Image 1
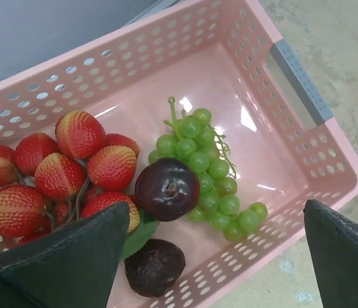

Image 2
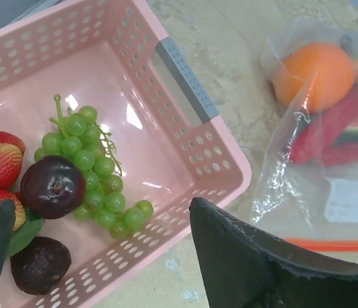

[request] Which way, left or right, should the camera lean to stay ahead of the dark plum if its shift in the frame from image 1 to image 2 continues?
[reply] left
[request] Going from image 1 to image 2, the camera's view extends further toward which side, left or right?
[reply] right
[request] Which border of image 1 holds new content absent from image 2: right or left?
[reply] left
